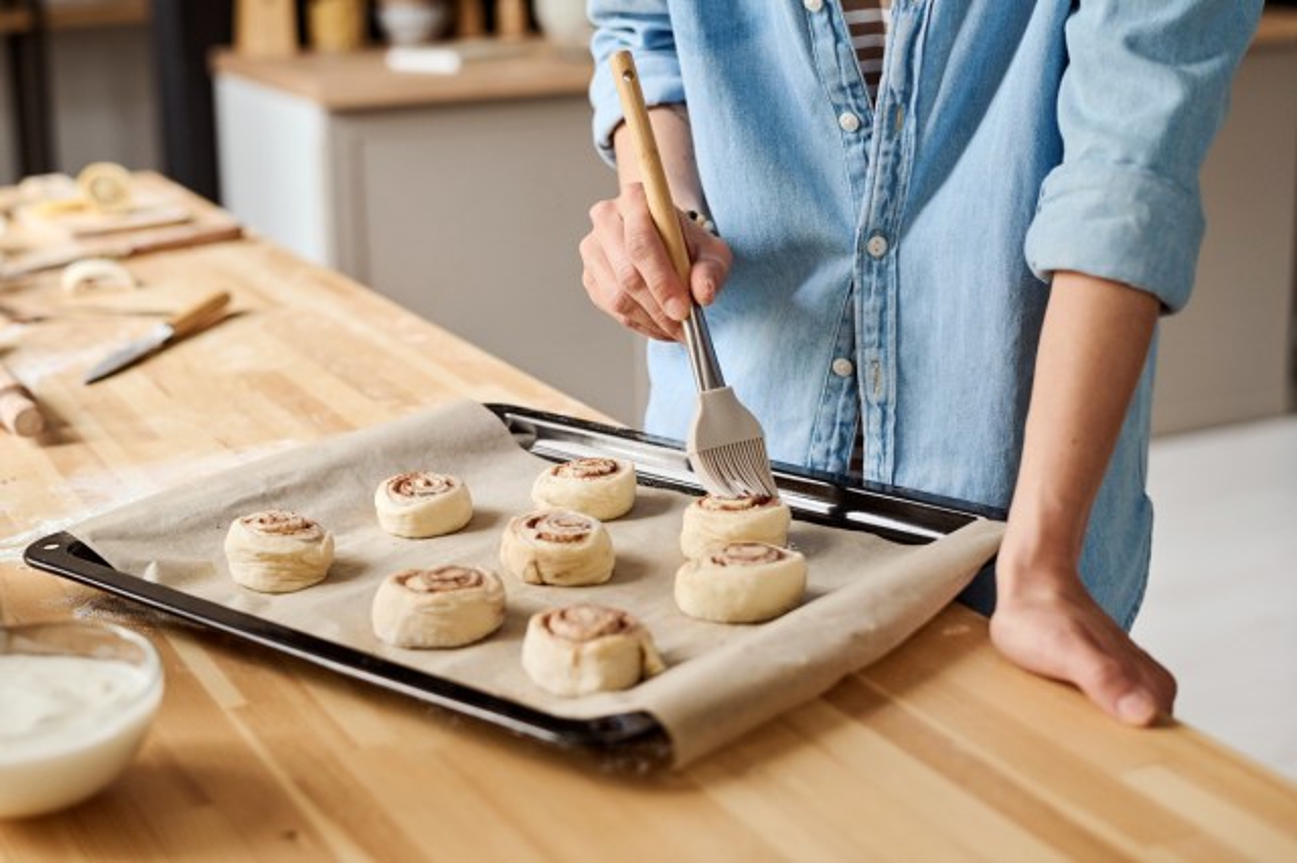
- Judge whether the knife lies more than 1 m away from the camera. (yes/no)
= yes
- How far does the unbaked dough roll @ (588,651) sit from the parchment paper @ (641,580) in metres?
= 0.15
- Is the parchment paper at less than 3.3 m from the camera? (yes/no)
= yes
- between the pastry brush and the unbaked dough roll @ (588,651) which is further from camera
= pastry brush
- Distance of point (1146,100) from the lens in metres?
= 1.31
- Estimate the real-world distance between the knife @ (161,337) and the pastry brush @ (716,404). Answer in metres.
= 0.60
